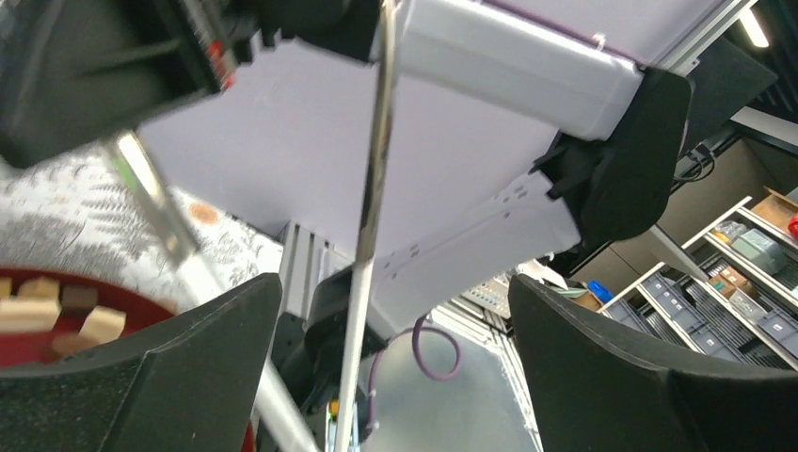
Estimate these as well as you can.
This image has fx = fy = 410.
* **the red plate at 21,346 ahead of fingertips along the approach axis:** 4.5 cm.
* **the red plate at 21,346 sideways correction:** Left by 28.3 cm.
